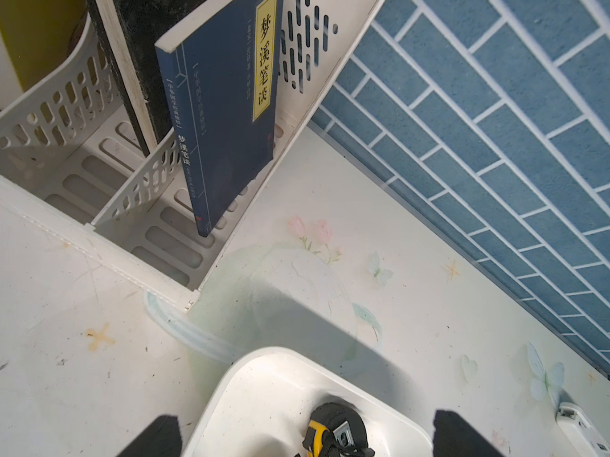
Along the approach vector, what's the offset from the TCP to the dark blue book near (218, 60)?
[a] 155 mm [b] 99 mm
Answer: [a] 155 mm
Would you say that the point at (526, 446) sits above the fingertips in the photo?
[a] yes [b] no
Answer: [b] no
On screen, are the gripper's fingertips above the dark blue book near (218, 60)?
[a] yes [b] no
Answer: [b] no
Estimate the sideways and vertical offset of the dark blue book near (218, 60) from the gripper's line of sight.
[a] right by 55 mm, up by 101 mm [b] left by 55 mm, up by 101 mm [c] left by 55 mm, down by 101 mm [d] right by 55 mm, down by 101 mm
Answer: [b] left by 55 mm, up by 101 mm
